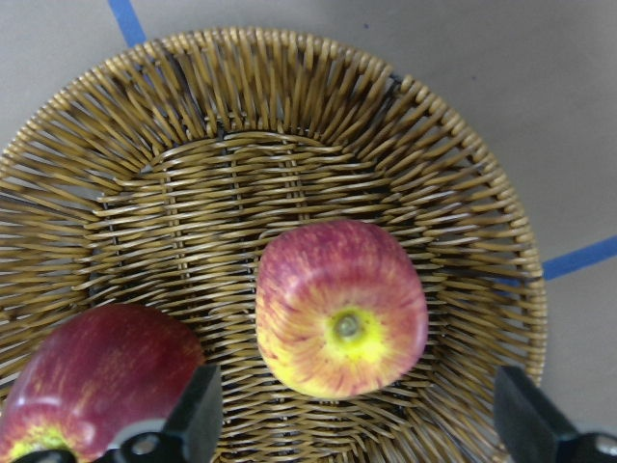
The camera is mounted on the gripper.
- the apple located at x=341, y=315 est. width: 6.1 centimeters.
